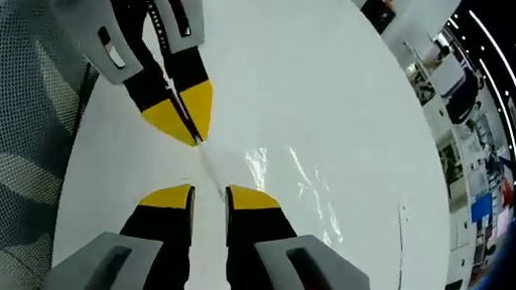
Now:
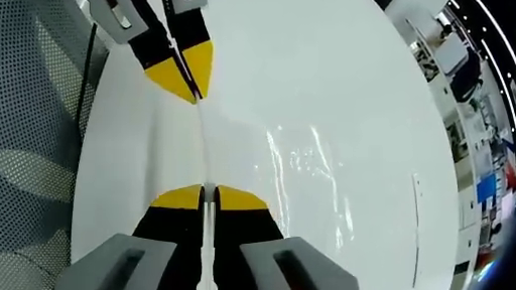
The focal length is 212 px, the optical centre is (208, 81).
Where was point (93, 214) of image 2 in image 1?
[76, 220]
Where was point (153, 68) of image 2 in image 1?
moved
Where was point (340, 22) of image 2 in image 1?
[332, 47]
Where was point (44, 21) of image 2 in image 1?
[42, 39]
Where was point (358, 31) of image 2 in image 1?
[351, 56]
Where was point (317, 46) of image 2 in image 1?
[306, 72]
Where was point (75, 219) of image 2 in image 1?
[59, 222]
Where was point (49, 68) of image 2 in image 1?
[45, 83]
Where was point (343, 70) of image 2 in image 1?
[331, 96]
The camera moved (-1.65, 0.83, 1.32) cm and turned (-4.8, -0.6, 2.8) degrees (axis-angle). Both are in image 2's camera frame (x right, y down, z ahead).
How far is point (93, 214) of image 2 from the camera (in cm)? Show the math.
Match in image 1: (76, 220)
Lens distortion: too large to triangulate
Estimated depth ≈ 13.8 cm
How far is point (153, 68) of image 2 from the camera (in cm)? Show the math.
Match in image 1: it moved, so can't triangulate
Estimated depth ≈ 15.3 cm
